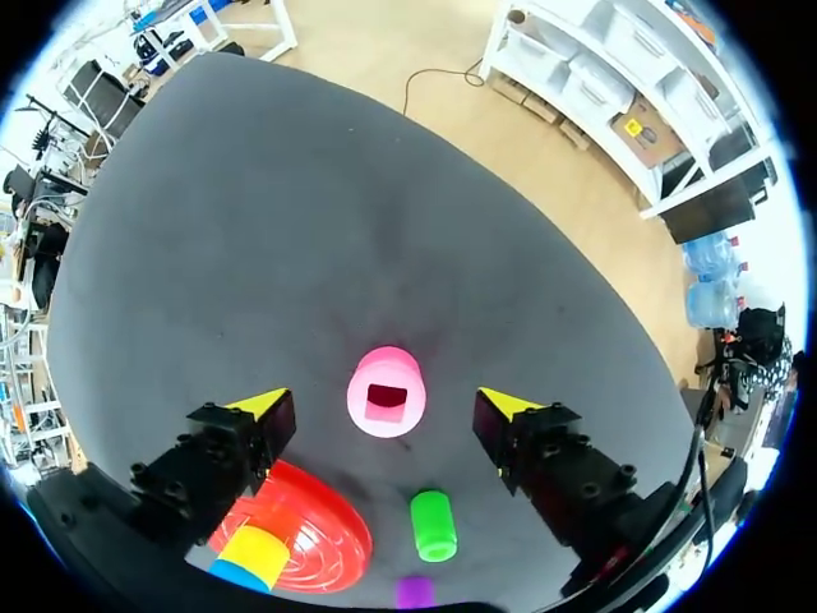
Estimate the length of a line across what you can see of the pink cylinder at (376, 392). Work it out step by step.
Actual span ≈ 3.2 cm
Opposite edges: (349, 392), (424, 392)
Span in pixels = 424 - 349 = 75 px
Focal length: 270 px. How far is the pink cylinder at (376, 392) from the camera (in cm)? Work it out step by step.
Distance from the camera = focal length × actual span / span in pixels = 270 × 3.2 / 75 = 11.5 cm
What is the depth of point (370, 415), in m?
0.11
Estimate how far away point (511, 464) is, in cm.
7.1
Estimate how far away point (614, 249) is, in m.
0.88
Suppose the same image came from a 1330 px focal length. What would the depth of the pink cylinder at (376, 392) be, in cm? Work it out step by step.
Distance from the camera = focal length × actual span / span in pixels = 1330 × 3.2 / 75 = 56.7 cm
